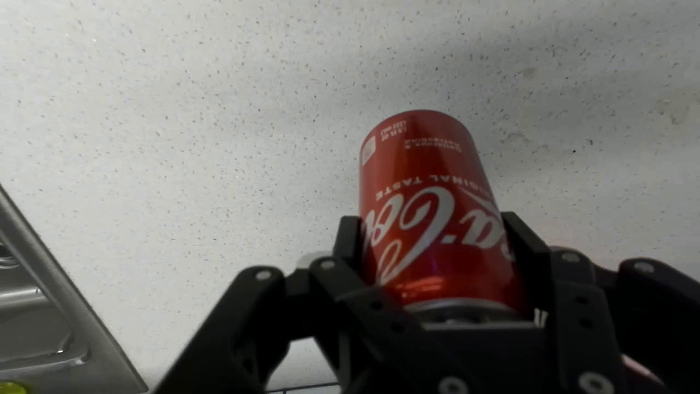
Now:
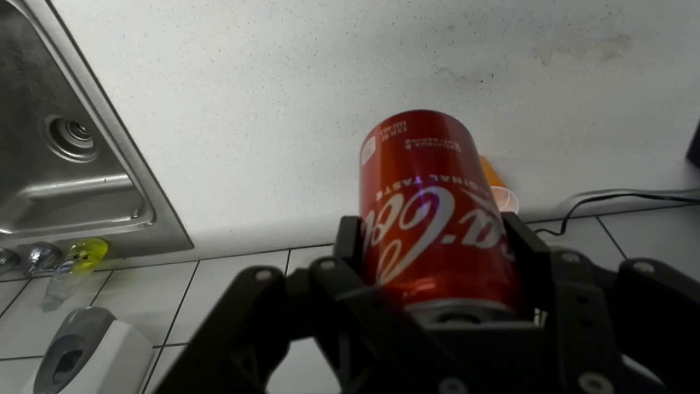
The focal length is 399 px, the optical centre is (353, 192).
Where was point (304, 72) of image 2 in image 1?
[300, 148]
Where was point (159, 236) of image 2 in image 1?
[95, 376]
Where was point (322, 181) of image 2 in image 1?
hidden
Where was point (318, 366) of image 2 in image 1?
out of view
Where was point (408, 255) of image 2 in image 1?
moved
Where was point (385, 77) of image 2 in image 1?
hidden
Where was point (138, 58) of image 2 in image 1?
[44, 134]
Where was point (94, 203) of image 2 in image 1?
[15, 326]
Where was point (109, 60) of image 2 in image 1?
[1, 138]
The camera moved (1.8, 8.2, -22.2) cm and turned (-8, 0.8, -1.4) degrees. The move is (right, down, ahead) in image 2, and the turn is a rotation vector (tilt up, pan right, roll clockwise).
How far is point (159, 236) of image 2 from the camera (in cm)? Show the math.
Match in image 1: (95, 376)
Lens distortion: small
With the camera's turn undone = (95, 376) rotated by (8, -0.8, 1.4) degrees = (97, 307)
Parallax in y = 307 - 236 = 71 px
Pixels from centre = 307 - 192 = 115 px
Depth = (focal length × move down - pixels from centre × move ahead) / parallax = (399 × 8.2 - 115 × (-22.2)) / 71 = (3271.8 - (-2553)) / 71 = 5824.8 / 71 = 82.0 cm
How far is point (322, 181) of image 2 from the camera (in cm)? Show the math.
Match in image 1: hidden, so can't triangulate
Estimated depth ≈ 73.0 cm
